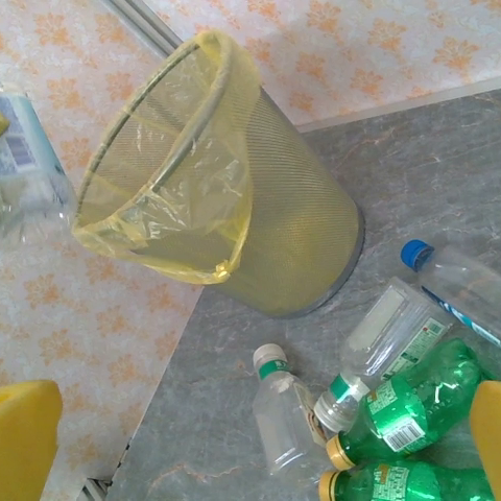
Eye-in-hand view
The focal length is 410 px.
In the picture, if the blue-labelled bottle at [487, 302] slid a little to the right, would the sideways gap between the blue-labelled bottle at [487, 302] and the green bottle at [404, 416] widen? Return JSON.
=> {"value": "yes"}
Is the horizontal gap from the green bottle at [404, 416] to the left edge bigger than half the image width? Return JSON.
=> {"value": "yes"}
If this photo were rotated a quarter turn clockwise, which part would the blue-labelled bottle at [487, 302] end up in, bottom or top? Return JSON.
=> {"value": "bottom"}
Ranking the objects by how close they appear to the image's bottom edge, closest first, does the blue-labelled bottle at [487, 302] rank above the green bottle at [404, 416]? Return JSON.
=> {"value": "no"}
If you swept your eyes down from the top edge of the picture, which of the green bottle at [404, 416] or the blue-labelled bottle at [487, 302] would you come to first? Return JSON.
=> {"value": "the blue-labelled bottle"}
